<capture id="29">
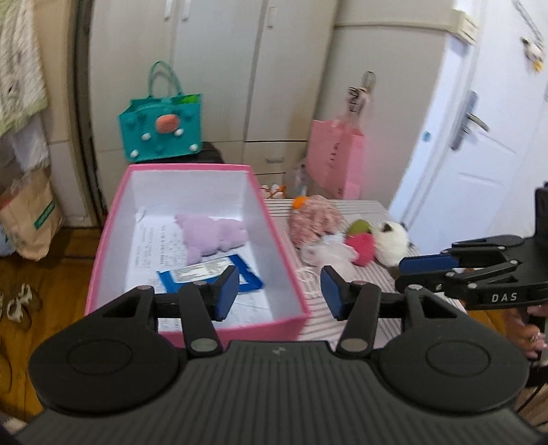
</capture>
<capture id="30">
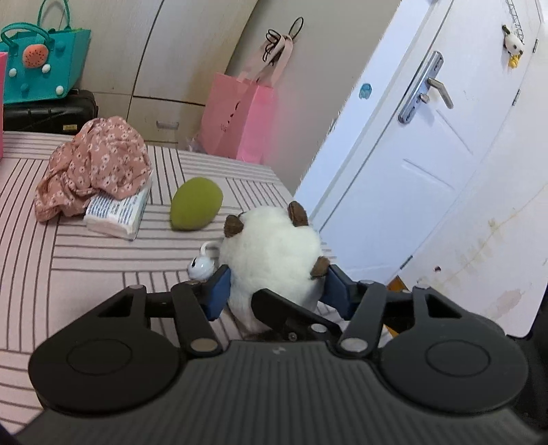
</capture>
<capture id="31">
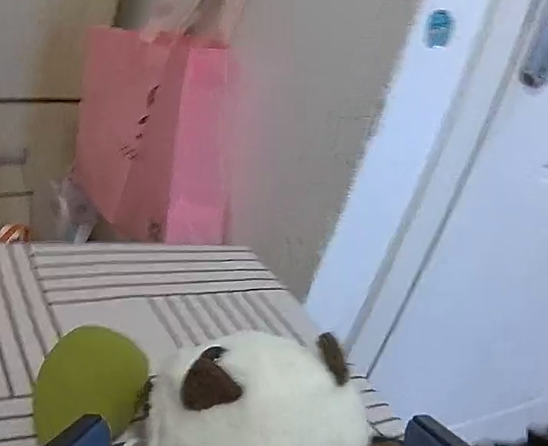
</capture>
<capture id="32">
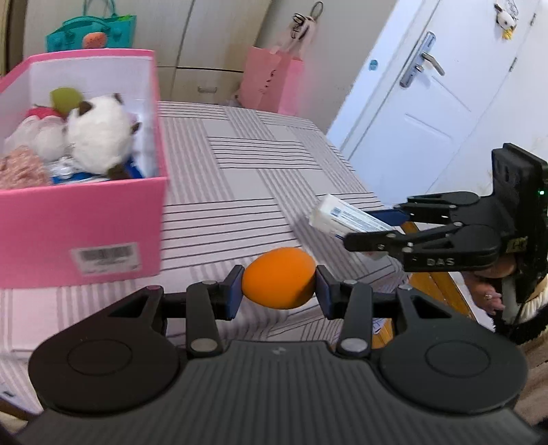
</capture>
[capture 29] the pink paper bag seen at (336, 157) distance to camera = 97.6 centimeters
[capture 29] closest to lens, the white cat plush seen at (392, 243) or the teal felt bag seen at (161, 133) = the white cat plush
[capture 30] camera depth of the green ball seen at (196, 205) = 20.1 centimeters
